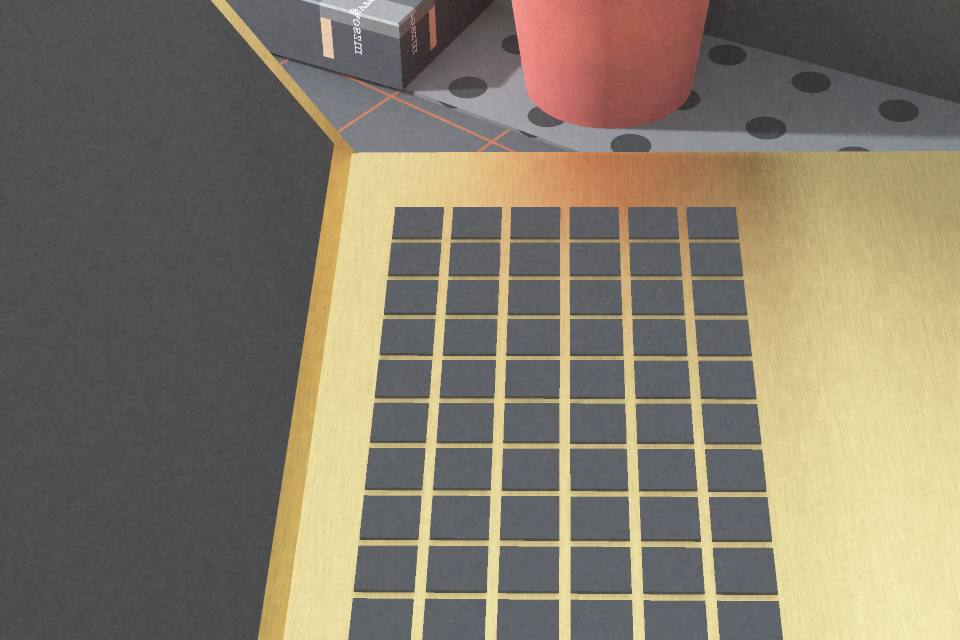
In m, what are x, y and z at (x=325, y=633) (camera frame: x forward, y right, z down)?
(0.515, -0.040, 0.081)

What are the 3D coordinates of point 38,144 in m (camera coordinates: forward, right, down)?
(0.513, -0.113, -0.045)

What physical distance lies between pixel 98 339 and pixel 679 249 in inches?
8.24

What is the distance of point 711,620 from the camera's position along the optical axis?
0.52 meters

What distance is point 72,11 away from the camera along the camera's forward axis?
557mm

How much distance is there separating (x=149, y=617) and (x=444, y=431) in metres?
0.13

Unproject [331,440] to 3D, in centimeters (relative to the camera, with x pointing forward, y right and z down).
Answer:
(57.1, -4.2, 3.4)

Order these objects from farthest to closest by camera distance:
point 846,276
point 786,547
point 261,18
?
point 261,18 > point 846,276 > point 786,547

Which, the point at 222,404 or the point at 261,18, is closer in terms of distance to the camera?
the point at 222,404

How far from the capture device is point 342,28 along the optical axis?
726 mm

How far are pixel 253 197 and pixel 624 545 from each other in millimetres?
160

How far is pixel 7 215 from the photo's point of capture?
48.8cm

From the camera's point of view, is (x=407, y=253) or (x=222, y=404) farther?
(x=407, y=253)

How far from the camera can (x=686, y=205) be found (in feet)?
2.14

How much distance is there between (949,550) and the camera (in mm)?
532

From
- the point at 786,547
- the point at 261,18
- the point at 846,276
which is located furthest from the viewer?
the point at 261,18

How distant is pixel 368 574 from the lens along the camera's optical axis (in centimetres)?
52.9

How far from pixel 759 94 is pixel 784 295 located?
0.427 feet

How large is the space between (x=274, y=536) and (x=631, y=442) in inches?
4.19

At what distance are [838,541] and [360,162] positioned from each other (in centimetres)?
22.6

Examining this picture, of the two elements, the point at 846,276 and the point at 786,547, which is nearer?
the point at 786,547

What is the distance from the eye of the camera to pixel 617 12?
670 millimetres

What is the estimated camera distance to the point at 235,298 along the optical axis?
1.860 feet
